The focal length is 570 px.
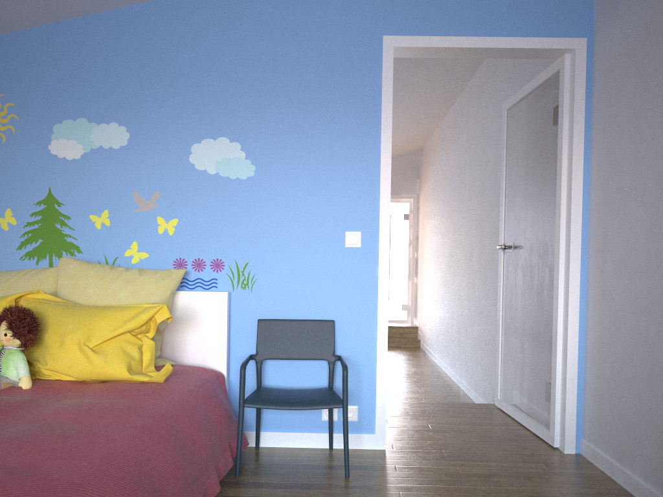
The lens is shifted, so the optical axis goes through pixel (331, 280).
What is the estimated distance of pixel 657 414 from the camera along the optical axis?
227 cm

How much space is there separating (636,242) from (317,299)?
1.49 meters

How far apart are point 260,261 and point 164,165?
2.31ft

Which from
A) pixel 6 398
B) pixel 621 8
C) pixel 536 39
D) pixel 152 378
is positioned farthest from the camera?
pixel 536 39

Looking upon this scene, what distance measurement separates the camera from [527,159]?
137 inches

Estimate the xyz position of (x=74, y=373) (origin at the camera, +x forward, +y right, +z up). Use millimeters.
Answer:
(2243, -1007, -364)

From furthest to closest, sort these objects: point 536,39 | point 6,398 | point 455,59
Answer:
point 455,59 → point 536,39 → point 6,398

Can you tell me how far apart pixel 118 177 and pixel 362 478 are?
6.33ft

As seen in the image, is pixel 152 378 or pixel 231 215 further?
pixel 231 215

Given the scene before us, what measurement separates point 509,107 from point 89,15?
2.56 meters

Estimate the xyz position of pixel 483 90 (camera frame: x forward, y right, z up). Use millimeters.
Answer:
(5204, 1378, 1723)

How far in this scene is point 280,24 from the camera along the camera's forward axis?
2940mm

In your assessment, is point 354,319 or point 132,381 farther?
point 354,319

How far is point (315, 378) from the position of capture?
9.78 feet

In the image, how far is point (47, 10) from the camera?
2.83 m

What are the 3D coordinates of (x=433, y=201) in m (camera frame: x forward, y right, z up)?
(7.92, 1.41, 1.08)

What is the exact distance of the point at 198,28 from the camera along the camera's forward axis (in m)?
2.95

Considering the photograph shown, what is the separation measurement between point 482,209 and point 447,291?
5.95 ft

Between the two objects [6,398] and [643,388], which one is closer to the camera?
[6,398]

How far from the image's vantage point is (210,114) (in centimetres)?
296

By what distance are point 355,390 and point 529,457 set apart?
3.06ft

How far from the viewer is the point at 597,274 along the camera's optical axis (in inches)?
111

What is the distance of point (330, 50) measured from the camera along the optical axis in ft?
9.64
